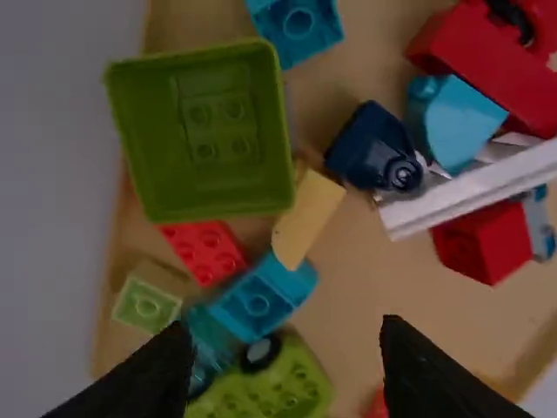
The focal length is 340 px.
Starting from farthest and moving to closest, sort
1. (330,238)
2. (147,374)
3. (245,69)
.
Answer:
(330,238)
(245,69)
(147,374)

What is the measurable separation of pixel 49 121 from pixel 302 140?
0.136m

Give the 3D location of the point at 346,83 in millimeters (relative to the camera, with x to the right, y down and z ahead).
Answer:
(29, -62, 162)

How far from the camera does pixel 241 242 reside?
0.194 m

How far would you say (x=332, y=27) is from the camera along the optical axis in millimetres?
138

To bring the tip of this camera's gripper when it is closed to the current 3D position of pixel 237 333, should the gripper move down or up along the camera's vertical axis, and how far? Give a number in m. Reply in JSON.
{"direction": "down", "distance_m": 0.035}

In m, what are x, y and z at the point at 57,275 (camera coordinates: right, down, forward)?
(-0.147, 0.041, 0.216)

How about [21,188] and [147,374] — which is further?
[21,188]

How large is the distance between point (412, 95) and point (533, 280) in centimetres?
13.2

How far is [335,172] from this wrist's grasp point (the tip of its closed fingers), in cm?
7.8

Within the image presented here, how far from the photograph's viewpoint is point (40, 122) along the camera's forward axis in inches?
7.14

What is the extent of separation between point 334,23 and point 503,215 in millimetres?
113

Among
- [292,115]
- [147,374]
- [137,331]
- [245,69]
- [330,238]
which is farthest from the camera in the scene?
[137,331]

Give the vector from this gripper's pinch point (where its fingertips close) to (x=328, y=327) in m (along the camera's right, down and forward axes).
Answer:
(0.026, 0.038, 0.118)

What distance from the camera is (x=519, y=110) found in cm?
13.2

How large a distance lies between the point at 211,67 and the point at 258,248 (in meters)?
0.102

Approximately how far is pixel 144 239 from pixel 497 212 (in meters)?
0.184

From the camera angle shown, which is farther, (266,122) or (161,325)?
(161,325)

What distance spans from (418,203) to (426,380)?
0.087 metres

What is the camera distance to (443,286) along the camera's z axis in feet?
0.646

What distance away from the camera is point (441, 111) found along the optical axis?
0.439ft

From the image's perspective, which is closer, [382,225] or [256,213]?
[256,213]

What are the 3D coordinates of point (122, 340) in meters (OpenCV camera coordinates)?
(-0.110, 0.086, 0.226)

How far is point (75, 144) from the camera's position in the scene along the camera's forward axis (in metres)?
0.185

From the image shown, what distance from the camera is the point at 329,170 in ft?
0.507

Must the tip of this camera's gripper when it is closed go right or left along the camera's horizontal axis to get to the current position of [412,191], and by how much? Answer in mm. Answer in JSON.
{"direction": "right", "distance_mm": 53}

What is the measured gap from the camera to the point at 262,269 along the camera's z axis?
0.583ft
